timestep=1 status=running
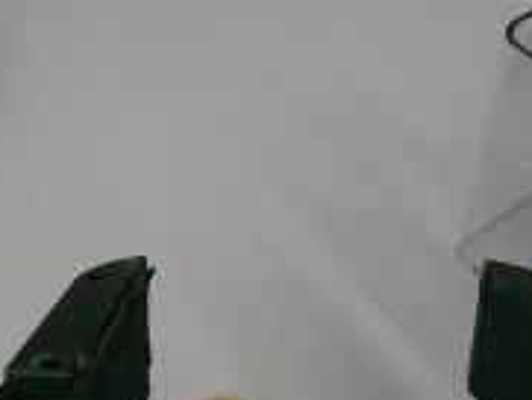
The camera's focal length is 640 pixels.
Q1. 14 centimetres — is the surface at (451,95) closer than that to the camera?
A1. No

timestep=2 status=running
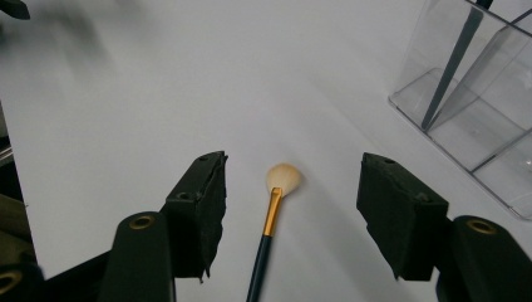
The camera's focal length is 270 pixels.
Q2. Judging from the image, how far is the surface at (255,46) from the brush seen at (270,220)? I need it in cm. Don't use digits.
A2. Eighteen centimetres

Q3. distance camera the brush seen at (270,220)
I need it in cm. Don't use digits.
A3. Nineteen centimetres

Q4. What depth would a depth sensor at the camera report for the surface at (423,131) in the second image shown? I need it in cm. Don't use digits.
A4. Twenty-one centimetres

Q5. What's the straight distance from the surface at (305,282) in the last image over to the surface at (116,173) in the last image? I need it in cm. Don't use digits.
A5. Eighteen centimetres

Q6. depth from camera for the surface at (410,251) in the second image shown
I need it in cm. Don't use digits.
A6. Seven centimetres

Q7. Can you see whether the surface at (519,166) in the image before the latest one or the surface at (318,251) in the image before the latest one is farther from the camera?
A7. The surface at (318,251) in the image before the latest one

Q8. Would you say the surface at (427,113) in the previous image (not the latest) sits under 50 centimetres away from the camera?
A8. Yes

